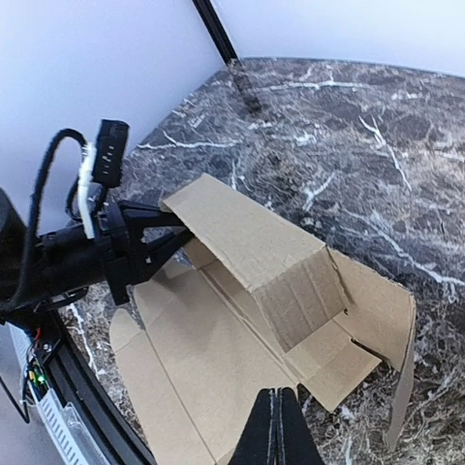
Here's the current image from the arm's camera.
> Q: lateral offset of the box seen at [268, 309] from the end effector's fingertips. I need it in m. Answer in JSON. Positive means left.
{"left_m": 0.004}
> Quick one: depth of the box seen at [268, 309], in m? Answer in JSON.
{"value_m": 0.163}
